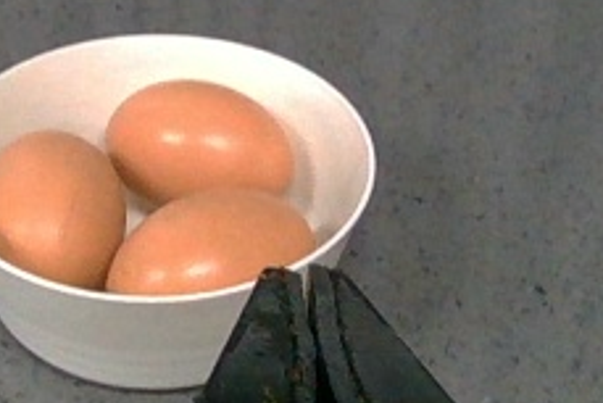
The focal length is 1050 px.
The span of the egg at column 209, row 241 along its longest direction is 51 mm.
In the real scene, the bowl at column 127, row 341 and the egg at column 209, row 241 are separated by 31 mm, point to point.
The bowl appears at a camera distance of 248 mm.
